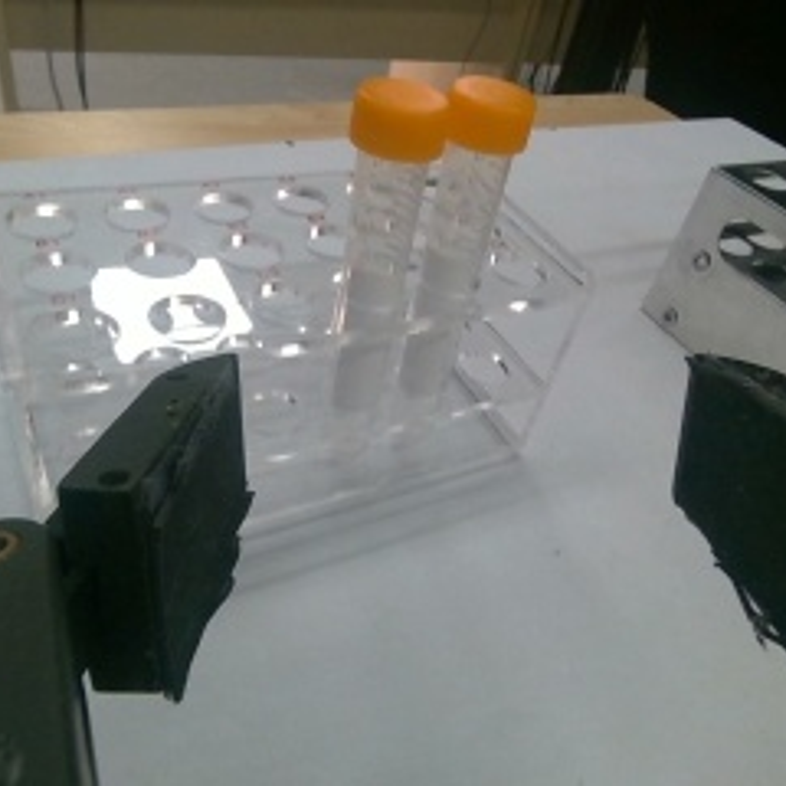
> The perforated metal rack at (777,293) stays where it is. Does the orange cap at (397,106) need to be moved left or right to reach it?
Right.
> As seen in the frame, should the perforated metal rack at (777,293) be carried up or down to reach the orange cap at (397,106)?
Up.
> The perforated metal rack at (777,293) stays put; to reach it, must the orange cap at (397,106) move farther from the camera or closer to it?
Farther.
> With an aperture of 1.6 inches, is the gripper too narrow for the orange cap at (397,106)?
No.
